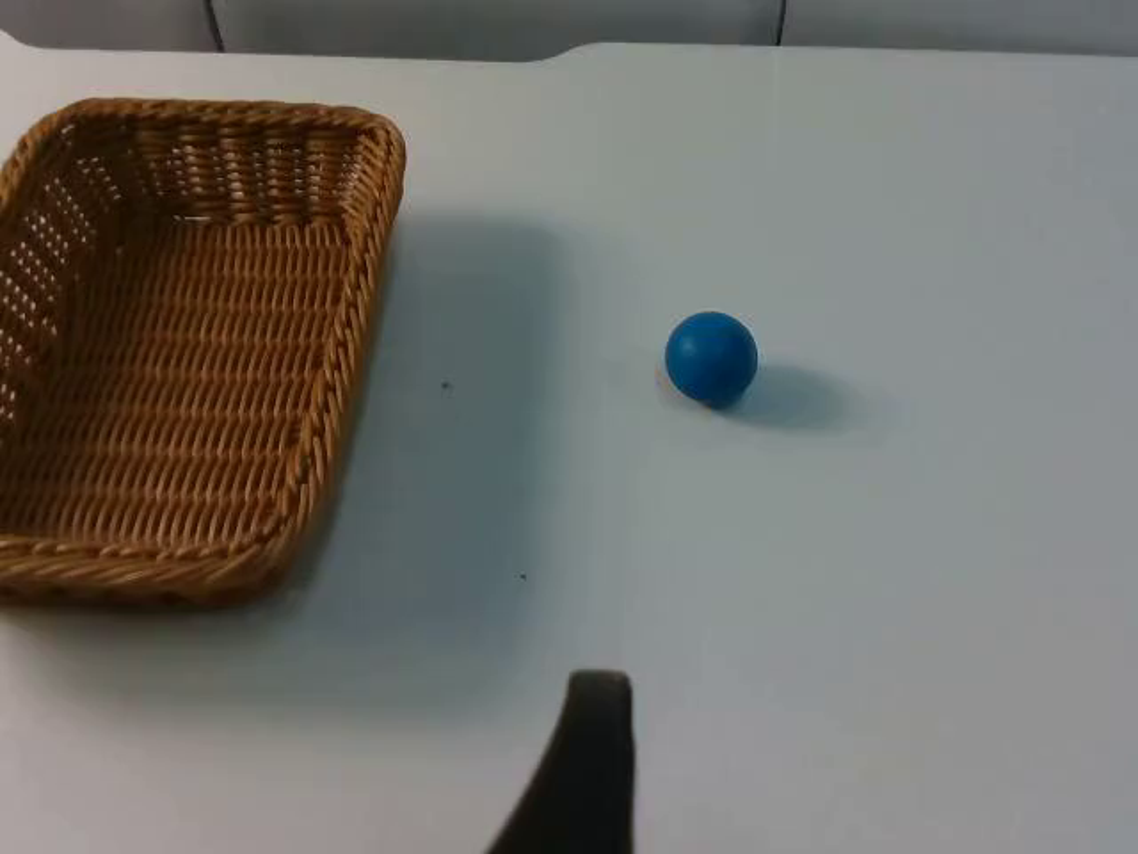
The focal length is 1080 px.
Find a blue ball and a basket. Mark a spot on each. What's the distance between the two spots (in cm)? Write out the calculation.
Blue ball: pixel (713, 354), depth: about 50.0 cm
Basket: pixel (191, 244), depth: about 59.6 cm
Difference across the image: about 28.2 cm
Depth difference = 59.6 - 50.0 = 9.6 cm
Total distance = sqrt(difference across the image^2 + depth difference^2) = sqrt(28.2^2 + 9.6^2) = 29.8 cm
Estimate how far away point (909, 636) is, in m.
0.443
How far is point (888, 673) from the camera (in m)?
0.432
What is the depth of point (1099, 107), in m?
0.691
